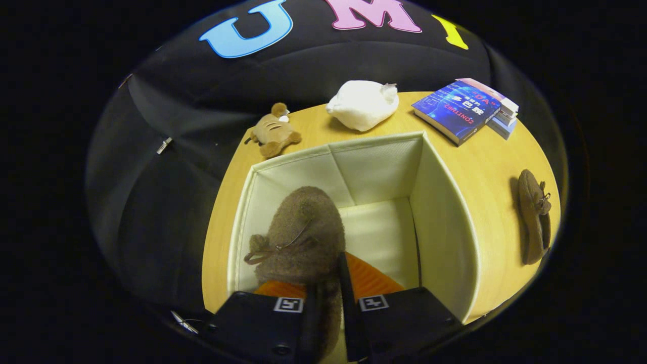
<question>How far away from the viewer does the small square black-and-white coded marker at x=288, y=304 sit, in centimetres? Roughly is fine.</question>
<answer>It's about 6 centimetres away.</answer>
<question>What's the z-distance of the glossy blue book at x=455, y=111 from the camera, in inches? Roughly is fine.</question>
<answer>Maybe 11 inches.</answer>
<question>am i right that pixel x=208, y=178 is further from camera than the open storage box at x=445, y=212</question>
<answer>Yep.</answer>
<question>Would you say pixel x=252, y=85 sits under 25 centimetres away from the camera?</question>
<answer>Nope.</answer>
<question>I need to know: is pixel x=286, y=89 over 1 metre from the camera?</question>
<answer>Nope.</answer>
